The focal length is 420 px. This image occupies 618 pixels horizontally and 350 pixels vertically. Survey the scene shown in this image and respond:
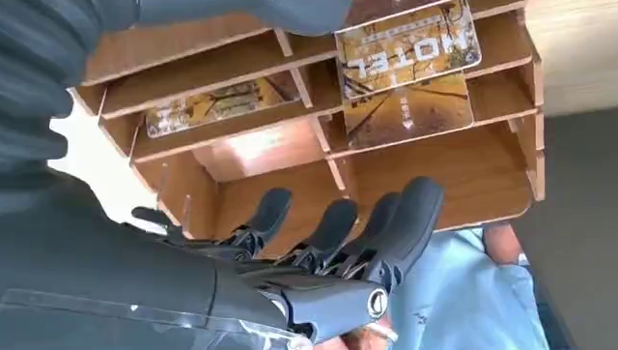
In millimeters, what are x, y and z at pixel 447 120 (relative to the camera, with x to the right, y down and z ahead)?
(61, -24, 179)

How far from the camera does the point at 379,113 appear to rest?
0.186 metres

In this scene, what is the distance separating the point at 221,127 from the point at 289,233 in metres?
0.081

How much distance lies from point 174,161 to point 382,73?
0.486 ft

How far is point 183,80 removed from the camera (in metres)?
0.196

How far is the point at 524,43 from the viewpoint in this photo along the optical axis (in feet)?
0.572

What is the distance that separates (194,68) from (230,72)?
0.067 ft

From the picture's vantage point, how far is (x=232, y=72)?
188 mm

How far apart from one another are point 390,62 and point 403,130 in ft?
0.102

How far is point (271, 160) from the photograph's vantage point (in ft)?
0.920

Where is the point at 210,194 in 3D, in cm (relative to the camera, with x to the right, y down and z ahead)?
(-6.6, 1.4, 29.3)

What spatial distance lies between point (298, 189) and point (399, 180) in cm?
6.5

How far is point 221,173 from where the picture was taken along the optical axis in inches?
11.55

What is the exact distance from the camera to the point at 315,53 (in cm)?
17.7

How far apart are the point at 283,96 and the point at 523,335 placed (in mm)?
755

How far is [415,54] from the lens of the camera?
0.165 meters

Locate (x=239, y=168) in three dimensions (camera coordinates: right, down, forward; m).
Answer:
(-0.046, -0.004, 0.289)

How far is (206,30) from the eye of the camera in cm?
17.8
